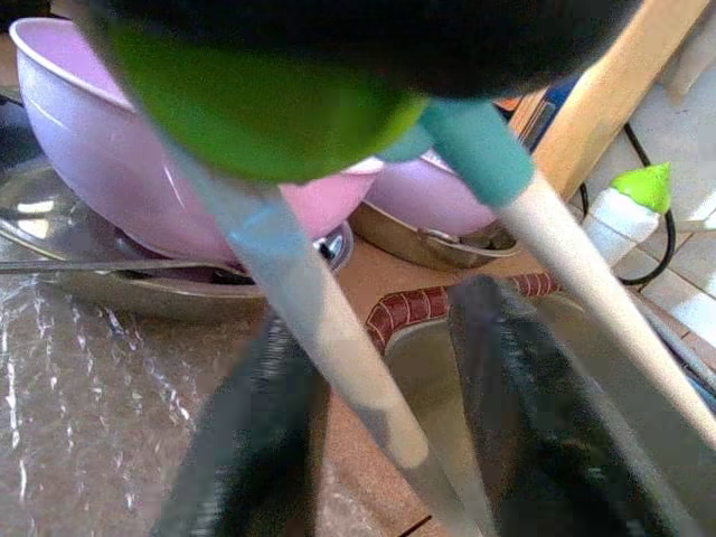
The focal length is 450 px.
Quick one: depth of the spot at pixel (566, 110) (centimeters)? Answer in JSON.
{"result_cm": 34.3}
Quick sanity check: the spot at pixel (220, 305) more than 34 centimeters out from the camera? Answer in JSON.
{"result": false}
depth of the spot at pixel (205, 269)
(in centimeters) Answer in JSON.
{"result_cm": 16.3}
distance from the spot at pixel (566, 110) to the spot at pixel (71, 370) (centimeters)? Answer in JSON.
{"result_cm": 35.5}
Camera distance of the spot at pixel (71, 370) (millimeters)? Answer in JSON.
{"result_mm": 131}
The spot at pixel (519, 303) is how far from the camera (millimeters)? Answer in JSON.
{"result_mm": 80}
